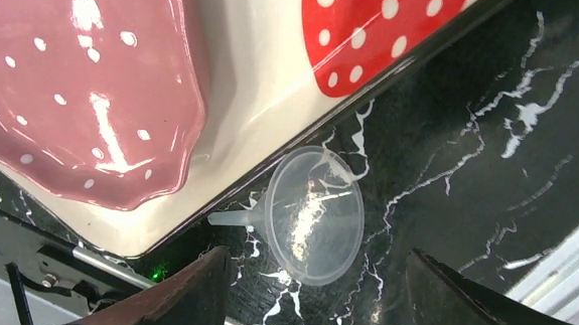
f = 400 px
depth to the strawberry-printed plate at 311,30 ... 16cm
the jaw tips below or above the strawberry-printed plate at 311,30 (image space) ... below
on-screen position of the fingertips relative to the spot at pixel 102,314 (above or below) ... above
